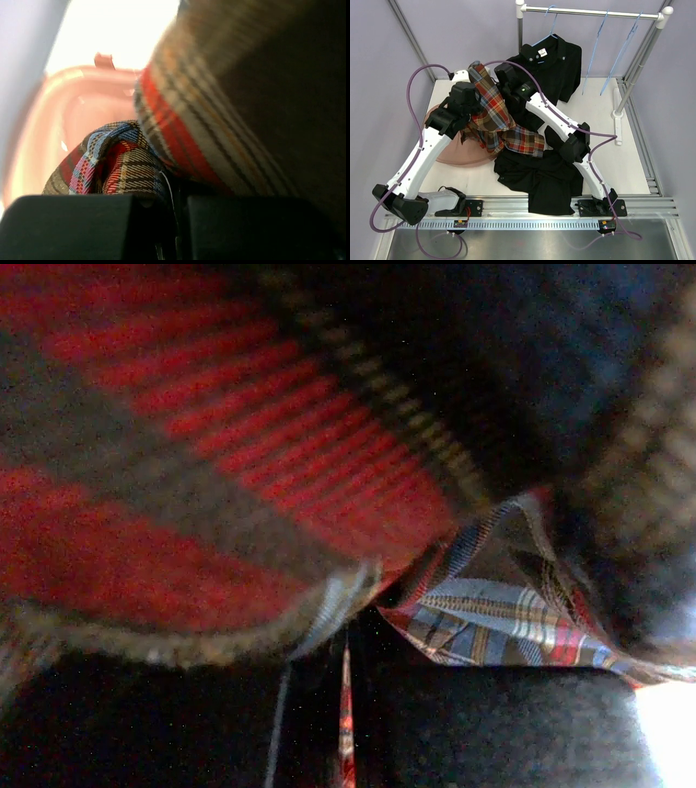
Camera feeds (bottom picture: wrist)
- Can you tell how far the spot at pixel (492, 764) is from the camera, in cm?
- around 3.0 centimetres
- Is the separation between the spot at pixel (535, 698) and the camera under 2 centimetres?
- no
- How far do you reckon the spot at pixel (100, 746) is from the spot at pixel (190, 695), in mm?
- around 7 millimetres
